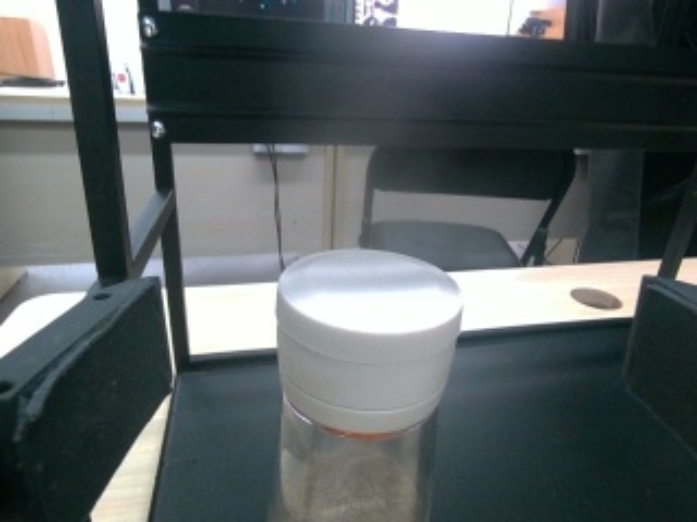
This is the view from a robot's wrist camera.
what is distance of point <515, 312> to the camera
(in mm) approx. 513 millimeters
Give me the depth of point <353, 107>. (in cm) approx. 30.8 centimeters
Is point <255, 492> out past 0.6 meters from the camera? nope
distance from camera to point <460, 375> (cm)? approx. 37.2 centimeters
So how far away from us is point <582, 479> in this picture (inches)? approx. 11.0 inches
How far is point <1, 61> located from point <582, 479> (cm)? approx. 454.2 centimeters
